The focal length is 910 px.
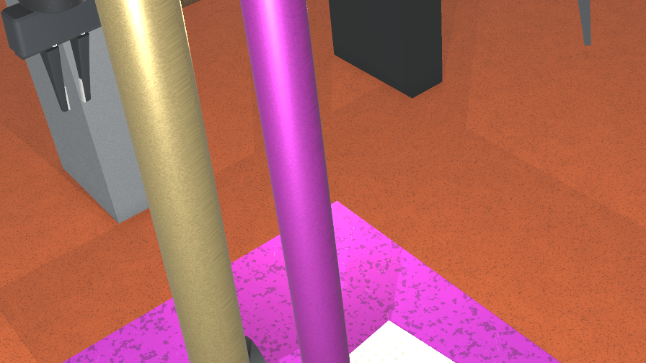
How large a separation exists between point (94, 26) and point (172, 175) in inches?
13.70

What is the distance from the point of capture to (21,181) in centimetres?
274.5

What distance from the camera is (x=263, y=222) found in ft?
8.179

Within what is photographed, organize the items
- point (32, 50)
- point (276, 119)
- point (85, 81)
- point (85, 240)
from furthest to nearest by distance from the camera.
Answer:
point (85, 240) > point (85, 81) > point (32, 50) > point (276, 119)

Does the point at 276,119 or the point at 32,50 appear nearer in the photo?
the point at 276,119

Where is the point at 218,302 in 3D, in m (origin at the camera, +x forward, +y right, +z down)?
(0.776, -0.089, 0.104)

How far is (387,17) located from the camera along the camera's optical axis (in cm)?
279.7

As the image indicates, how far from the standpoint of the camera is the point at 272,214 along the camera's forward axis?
2513 mm

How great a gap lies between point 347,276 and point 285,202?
1.708 ft

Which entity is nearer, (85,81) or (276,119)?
(276,119)

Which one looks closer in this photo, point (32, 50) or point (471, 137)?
point (32, 50)

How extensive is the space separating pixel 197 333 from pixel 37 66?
6.089ft

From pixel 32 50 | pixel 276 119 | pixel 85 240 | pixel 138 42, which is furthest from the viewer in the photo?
pixel 85 240

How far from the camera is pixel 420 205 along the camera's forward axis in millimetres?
2485

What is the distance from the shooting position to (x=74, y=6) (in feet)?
2.955

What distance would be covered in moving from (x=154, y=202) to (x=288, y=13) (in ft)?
0.624

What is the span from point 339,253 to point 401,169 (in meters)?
1.390

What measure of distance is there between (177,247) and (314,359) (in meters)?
0.181

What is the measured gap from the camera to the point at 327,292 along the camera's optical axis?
77.2cm

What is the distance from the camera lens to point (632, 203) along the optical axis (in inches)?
94.89

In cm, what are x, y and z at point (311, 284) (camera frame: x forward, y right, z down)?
(76.0, -0.9, 8.6)

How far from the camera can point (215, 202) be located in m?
0.720

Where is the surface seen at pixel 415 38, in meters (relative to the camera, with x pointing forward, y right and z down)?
(2.772, 0.282, -0.436)
